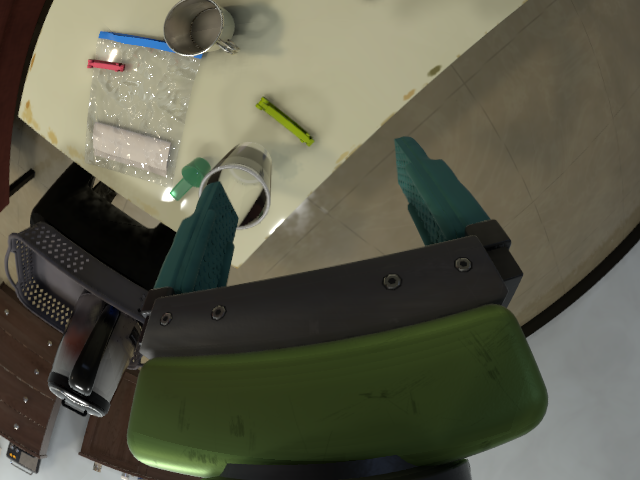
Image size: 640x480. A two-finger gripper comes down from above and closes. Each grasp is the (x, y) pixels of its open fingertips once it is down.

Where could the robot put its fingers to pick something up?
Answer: [[106, 76], [110, 53]]

